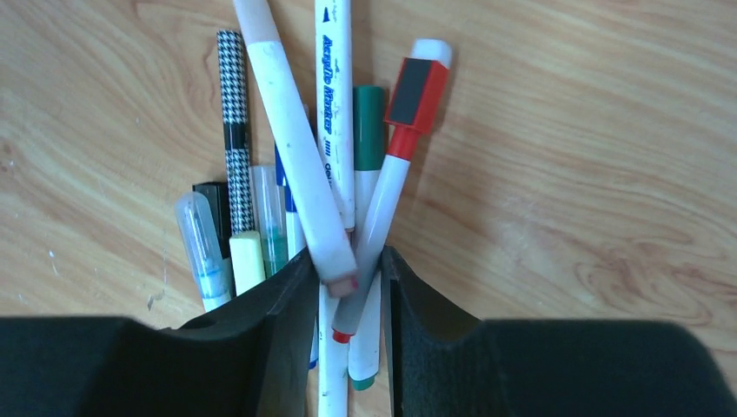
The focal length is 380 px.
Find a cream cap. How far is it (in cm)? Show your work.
Location: (246, 261)
Edge pixels: (232, 264), (263, 260)
Span in the image = √((263 - 232)² + (264 - 260)²) = 31 px
Real span ≈ 1.3 cm
Depth = focal length · real span / span in the image = 380 · 1.3 / 31 = 15.9 cm
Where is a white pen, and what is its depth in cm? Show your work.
Location: (295, 130)
Edge pixels: (276, 143), (311, 132)
Span in the image = √((311 - 276)² + (143 - 132)²) = 37 px
Real span ≈ 1.3 cm
Depth = focal length · real span / span in the image = 380 · 1.3 / 37 = 13.4 cm
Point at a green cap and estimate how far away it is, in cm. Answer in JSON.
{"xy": [368, 122], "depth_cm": 13.4}
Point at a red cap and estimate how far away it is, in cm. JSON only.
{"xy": [417, 87], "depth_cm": 12.4}
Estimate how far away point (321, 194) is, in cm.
13.2
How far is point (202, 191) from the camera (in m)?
0.159
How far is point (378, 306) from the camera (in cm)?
15.1
